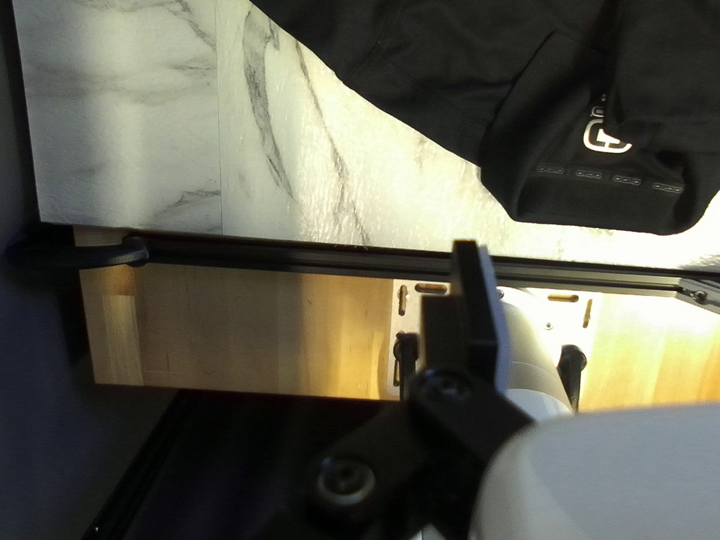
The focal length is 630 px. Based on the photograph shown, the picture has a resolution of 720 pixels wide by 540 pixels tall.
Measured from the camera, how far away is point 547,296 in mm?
564

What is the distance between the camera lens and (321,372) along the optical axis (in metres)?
0.613

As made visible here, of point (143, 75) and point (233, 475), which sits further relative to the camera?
point (233, 475)

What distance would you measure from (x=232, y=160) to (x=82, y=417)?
0.353 metres

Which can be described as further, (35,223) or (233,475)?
(233,475)

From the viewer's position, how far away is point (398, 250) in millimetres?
552

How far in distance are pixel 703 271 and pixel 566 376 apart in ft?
0.497

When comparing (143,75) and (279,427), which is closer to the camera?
(143,75)

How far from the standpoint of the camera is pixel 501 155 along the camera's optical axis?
49.8 cm

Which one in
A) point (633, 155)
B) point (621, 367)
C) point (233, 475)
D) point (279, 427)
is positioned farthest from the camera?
point (279, 427)

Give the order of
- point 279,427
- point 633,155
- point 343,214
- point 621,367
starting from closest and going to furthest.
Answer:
point 633,155, point 343,214, point 621,367, point 279,427

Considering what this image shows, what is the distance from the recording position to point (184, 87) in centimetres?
51.5

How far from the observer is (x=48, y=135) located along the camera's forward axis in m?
0.537

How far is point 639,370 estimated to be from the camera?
1.903 ft

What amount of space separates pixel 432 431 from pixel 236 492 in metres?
0.779

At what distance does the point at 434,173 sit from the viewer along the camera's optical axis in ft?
1.719

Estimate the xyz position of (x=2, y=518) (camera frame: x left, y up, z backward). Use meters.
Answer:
(0.316, -0.220, -0.580)

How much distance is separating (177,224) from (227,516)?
0.406 metres

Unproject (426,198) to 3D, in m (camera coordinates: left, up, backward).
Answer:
(-0.057, 0.060, -0.533)

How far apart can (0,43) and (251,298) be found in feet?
0.932

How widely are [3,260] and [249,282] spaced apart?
0.201 m

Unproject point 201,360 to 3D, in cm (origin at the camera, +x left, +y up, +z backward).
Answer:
(15.2, -8.7, -61.9)

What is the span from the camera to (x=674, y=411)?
0.242 ft
